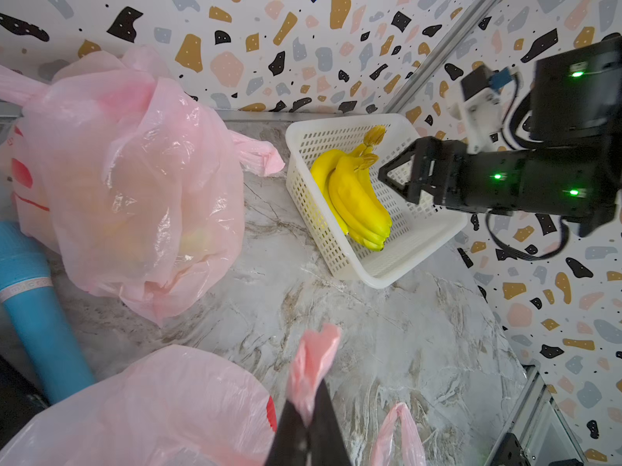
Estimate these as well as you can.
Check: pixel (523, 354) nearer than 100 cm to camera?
Yes

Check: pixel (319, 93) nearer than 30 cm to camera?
No

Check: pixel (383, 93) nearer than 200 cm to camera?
Yes

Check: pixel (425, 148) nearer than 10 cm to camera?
No

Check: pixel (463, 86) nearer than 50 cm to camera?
Yes

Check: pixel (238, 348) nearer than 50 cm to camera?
Yes

